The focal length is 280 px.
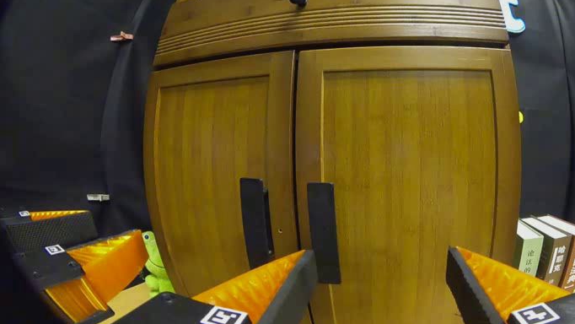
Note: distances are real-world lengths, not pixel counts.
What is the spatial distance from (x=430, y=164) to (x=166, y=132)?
1.280 ft

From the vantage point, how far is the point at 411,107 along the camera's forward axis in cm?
27.9

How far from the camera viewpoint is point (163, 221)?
0.425m

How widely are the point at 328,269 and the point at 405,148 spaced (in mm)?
187

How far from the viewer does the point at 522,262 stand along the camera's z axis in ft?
1.029

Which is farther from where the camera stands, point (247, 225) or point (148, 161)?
point (148, 161)

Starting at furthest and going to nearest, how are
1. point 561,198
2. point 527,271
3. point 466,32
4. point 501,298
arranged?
point 561,198
point 527,271
point 466,32
point 501,298

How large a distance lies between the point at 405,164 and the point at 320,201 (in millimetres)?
108

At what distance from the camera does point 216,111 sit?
374 mm

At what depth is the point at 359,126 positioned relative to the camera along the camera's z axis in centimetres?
30.5

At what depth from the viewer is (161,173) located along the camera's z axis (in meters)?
0.418

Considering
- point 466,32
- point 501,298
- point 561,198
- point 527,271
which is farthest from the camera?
point 561,198

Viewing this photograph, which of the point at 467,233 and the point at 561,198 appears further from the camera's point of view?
the point at 561,198

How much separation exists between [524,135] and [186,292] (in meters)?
1.154

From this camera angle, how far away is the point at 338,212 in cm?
32.4

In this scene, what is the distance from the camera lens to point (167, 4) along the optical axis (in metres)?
0.910

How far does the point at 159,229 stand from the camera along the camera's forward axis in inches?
16.87

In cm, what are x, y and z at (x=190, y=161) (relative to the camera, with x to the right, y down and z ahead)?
(-14.8, 0.3, 39.3)

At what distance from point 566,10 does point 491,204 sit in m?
1.251

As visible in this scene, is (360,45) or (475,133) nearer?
(475,133)

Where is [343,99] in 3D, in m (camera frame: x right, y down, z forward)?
(0.065, -0.085, 0.309)

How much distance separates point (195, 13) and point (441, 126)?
44.6 centimetres

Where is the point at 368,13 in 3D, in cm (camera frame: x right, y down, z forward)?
(9.2, -22.1, 29.1)
